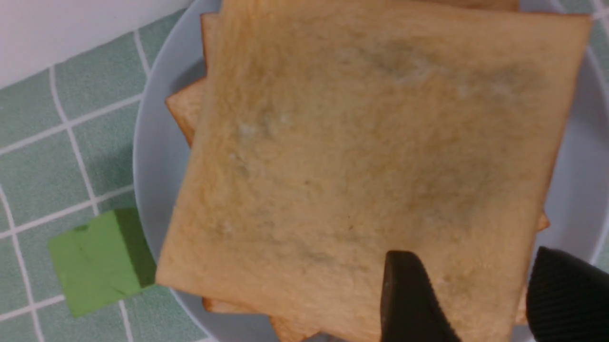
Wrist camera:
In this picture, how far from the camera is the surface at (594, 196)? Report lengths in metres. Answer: Estimated at 0.174 m.
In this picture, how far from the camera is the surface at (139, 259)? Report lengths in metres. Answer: Estimated at 0.195 m.
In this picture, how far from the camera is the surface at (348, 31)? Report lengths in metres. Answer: Estimated at 0.137 m.
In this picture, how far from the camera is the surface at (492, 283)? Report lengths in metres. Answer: Estimated at 0.126 m.
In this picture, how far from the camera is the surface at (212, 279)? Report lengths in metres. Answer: Estimated at 0.140 m.
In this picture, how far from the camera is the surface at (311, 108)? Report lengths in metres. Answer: Estimated at 0.138 m.
